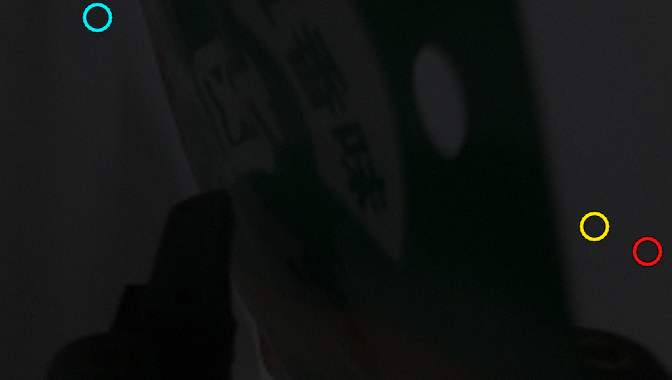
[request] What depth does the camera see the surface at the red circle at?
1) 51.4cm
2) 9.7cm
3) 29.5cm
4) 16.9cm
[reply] 3
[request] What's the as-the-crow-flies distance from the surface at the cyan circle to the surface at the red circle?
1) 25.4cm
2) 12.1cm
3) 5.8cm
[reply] 1
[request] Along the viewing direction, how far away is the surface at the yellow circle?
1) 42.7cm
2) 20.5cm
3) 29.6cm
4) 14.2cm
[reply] 3
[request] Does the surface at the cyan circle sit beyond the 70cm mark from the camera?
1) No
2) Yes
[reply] 1
